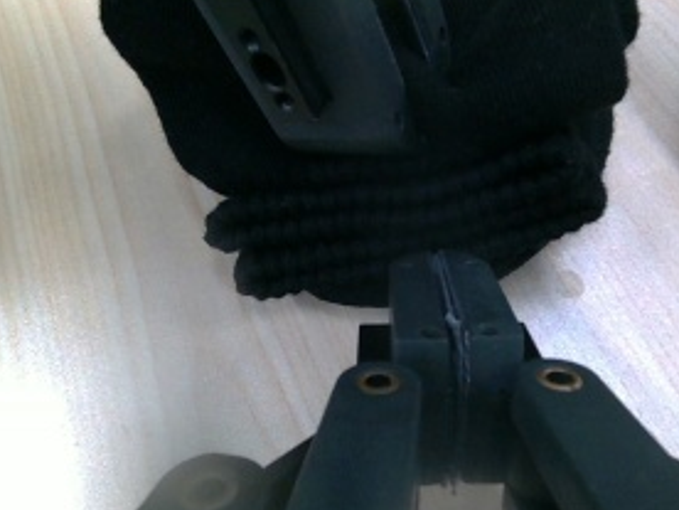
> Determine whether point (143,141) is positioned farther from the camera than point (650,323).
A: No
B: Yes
B
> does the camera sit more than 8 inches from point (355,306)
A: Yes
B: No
B
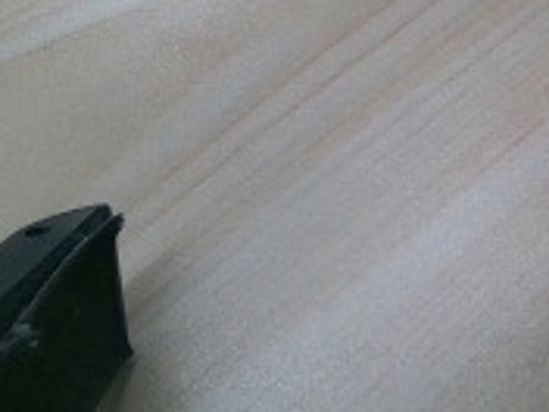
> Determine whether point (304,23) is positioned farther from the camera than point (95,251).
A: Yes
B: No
A
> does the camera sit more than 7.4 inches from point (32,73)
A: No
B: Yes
A
